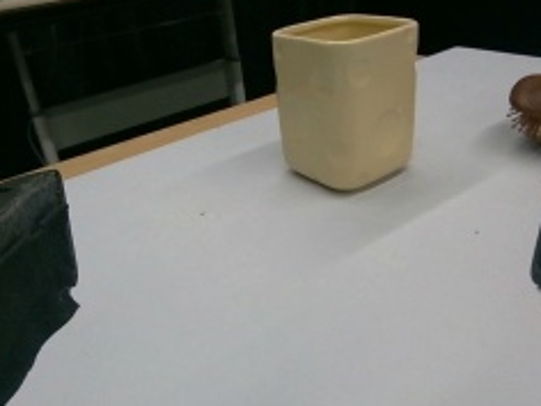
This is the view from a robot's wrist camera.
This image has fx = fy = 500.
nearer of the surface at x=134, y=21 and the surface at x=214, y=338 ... the surface at x=214, y=338
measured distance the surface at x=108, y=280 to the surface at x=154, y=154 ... 20.0cm
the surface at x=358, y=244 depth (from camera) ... 31.3cm
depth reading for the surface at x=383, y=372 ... 22.2cm
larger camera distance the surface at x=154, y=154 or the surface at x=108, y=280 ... the surface at x=154, y=154
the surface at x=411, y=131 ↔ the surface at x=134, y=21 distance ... 191.7cm
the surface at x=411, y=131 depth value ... 37.4cm
